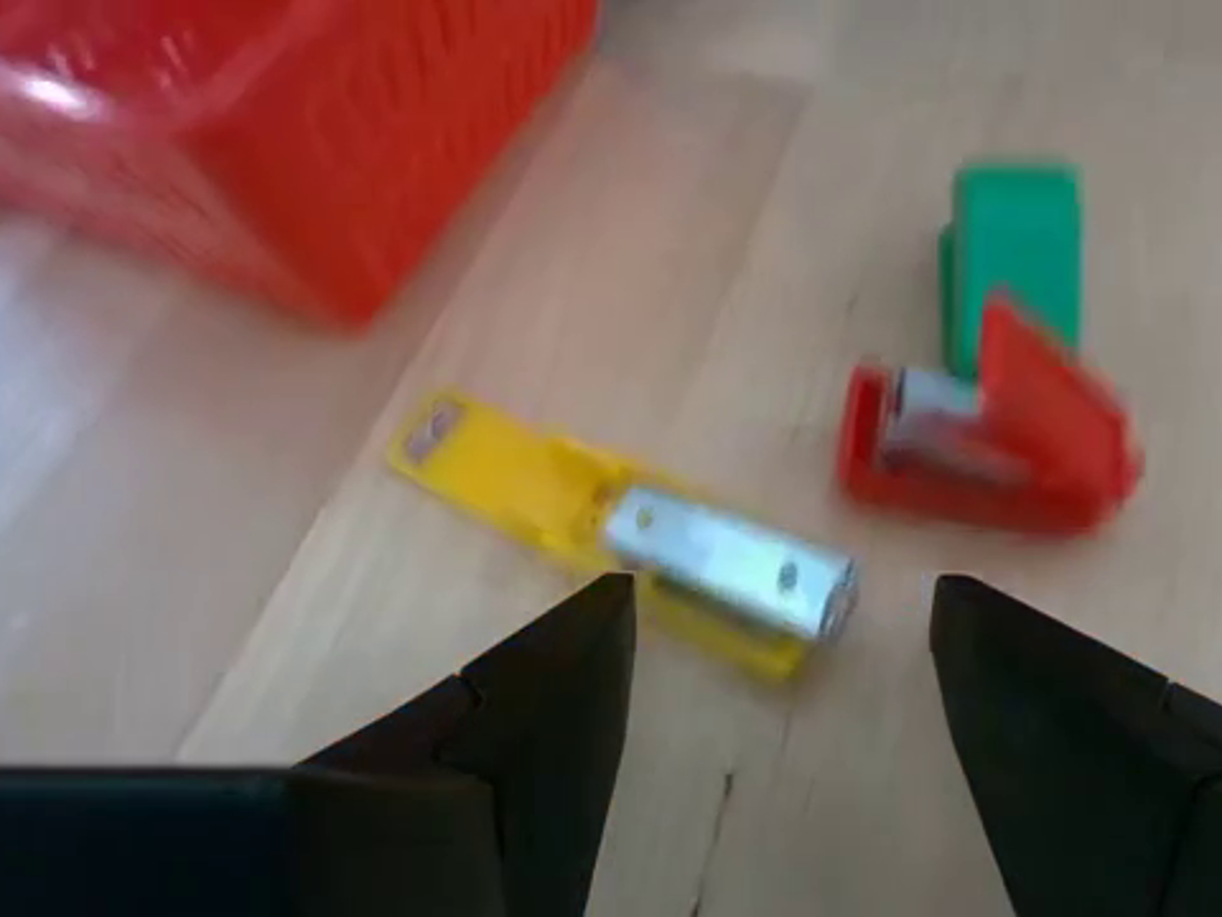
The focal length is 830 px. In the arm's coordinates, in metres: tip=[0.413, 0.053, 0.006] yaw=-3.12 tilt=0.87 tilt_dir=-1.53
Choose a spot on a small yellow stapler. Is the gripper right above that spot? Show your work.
Small yellow stapler: at (622, 533)
Where the gripper would land: (780, 613)
Offset right in the picture ~ -0.023 m
Offset up in the picture ~ 0.013 m
Picture right, in the arm's axes = (cos(yaw), sin(yaw)) = (cos(-3.12), sin(-3.12)) = (-1.000, -0.022)
Picture up, in the arm's axes = (-sin(yaw), cos(yaw)) = (0.022, -1.000)
Move = offset right * picture right + offset up * picture up = -0.023 * (-1.000, -0.022) + 0.013 * (0.022, -1.000) = (0.023, -0.012) m
Target = tip + move = (0.413, 0.053) + (0.023, -0.012) = (0.436, 0.041) m
Length of the move = sqrt(0.023**2 + (-0.012)**2) = 0.026 m
Lined up (within 0.02 m)? 0.026 >= 0.02, so no
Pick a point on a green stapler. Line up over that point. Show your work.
Green stapler: at (1011, 243)
Where the gripper would land: (780, 613)
Offset right in the picture ~ 0.036 m
Offset up in the picture ~ 0.053 m
Picture right, in the arm's axes = (cos(yaw), sin(yaw)) = (cos(-3.12), sin(-3.12)) = (-1.000, -0.022)
Picture up, in the arm's axes = (-sin(yaw), cos(yaw)) = (0.022, -1.000)
Move = offset right * picture right + offset up * picture up = 0.036 * (-1.000, -0.022) + 0.053 * (0.022, -1.000) = (-0.035, -0.054) m
Target = tip + move = (0.413, 0.053) + (-0.035, -0.054) = (0.378, -0.001) m
Length of the move = sqrt((-0.035)**2 + (-0.054)**2) = 0.064 m
Lined up already (within 0.02 m)? 0.064 >= 0.02, so no
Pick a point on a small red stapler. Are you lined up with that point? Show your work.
Small red stapler: at (991, 447)
Where the gripper would land: (780, 613)
Offset right in the picture ~ 0.027 m
Offset up in the picture ~ 0.017 m
Picture right, in the arm's axes = (cos(yaw), sin(yaw)) = (cos(-3.12), sin(-3.12)) = (-1.000, -0.022)
Picture up, in the arm's axes = (-sin(yaw), cos(yaw)) = (0.022, -1.000)
Move = offset right * picture right + offset up * picture up = 0.027 * (-1.000, -0.022) + 0.017 * (0.022, -1.000) = (-0.027, -0.018) m
Target = tip + move = (0.413, 0.053) + (-0.027, -0.018) = (0.386, 0.035) m
Length of the move = sqrt((-0.027)**2 + (-0.018)**2) = 0.032 m
Lined up (within 0.02 m)? 0.032 >= 0.02, so no
